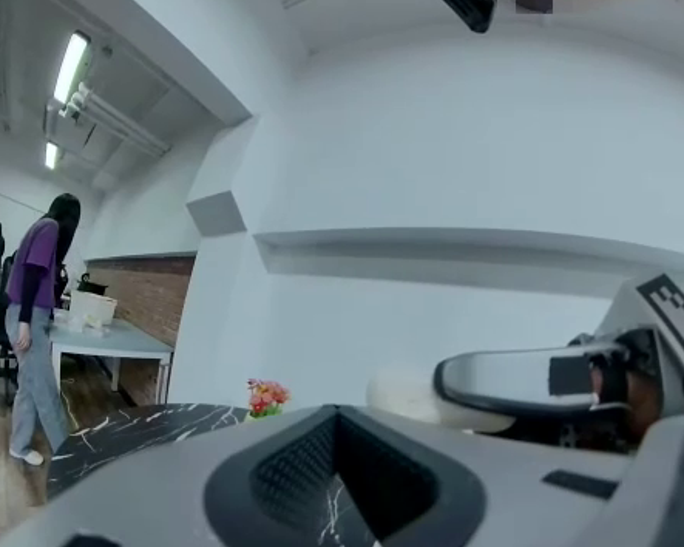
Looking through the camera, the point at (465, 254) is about thirty-two inches away.
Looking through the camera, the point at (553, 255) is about twenty-seven inches away.
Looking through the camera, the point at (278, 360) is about thirty-nine inches away.
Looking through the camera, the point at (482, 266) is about thirty-one inches away.
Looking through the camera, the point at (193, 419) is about twenty-four inches away.
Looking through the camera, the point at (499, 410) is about three inches away.
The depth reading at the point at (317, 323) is thirty-eight inches.
